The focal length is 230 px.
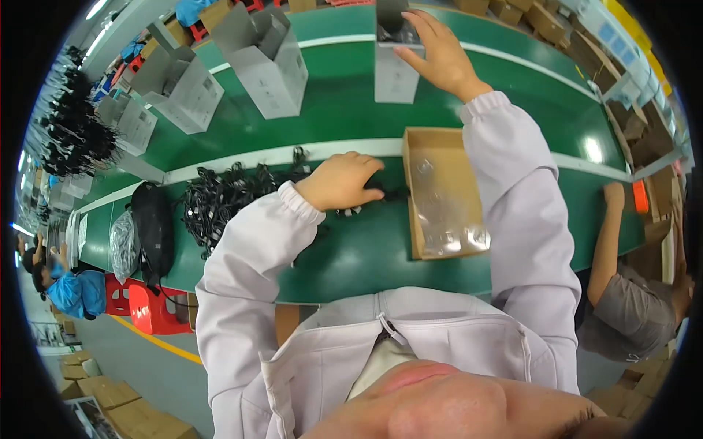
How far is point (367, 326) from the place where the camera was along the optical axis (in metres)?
0.198

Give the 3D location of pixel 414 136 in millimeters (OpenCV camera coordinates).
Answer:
(103, -162, 384)

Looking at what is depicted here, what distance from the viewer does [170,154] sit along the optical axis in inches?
19.85

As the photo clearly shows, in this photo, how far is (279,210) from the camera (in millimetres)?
243

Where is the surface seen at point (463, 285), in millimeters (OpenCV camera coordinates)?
(246, 145, 473)

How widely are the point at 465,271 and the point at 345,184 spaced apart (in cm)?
35.6

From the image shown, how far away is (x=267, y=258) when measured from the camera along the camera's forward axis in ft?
0.778

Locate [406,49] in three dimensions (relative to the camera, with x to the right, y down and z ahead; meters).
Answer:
(0.062, -0.228, 0.224)

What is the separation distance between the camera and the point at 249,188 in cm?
38.8

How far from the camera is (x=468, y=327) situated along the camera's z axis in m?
0.158

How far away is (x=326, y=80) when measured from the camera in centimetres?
53.9

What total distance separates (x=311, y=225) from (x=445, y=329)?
0.186 m

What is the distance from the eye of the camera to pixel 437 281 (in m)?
0.459

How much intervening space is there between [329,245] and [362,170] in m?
0.177

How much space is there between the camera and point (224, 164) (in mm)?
468

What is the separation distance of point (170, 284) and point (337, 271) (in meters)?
0.475

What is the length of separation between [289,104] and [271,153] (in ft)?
0.404
